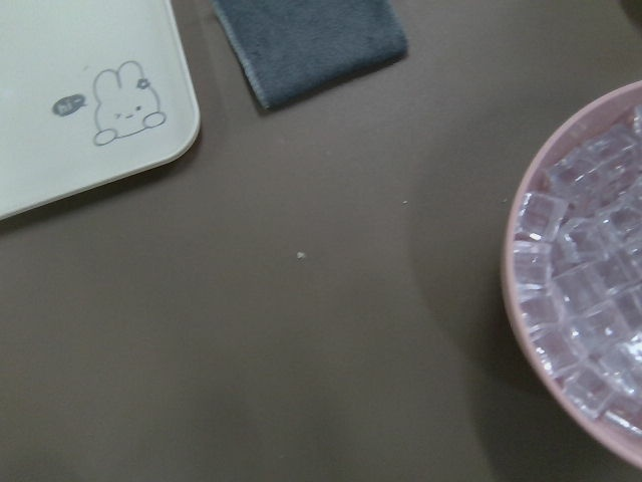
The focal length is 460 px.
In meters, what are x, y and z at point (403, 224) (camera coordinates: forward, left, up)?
(0.332, -0.058, 0.011)

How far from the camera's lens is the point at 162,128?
1.187ft

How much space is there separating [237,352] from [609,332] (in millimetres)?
233

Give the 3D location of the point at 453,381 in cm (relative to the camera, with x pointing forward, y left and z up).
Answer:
(30.9, -8.8, -9.4)

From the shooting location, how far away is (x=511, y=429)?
30.0 cm

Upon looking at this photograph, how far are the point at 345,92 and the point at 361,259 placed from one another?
129 mm

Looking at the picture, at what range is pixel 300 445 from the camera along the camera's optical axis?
1.020 ft

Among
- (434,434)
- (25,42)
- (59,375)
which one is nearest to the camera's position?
(434,434)

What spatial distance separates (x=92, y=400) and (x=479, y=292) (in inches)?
11.15

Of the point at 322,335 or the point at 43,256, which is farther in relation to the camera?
the point at 43,256

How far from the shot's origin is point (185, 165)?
357mm

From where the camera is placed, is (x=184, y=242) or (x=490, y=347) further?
(x=184, y=242)

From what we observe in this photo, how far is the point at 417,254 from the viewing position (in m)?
0.327

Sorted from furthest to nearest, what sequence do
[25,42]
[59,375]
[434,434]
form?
[25,42]
[59,375]
[434,434]

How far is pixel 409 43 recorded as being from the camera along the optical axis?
0.357m

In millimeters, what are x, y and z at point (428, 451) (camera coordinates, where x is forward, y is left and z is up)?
(303, -70, -138)

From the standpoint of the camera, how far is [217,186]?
0.351 metres

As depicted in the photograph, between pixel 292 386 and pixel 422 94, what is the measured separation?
23.2 centimetres

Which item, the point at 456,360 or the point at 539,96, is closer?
the point at 456,360

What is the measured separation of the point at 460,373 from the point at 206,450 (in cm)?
18.0

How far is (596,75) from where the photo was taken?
33.7 cm

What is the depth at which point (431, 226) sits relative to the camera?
32.9 centimetres

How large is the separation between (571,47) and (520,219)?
0.184m
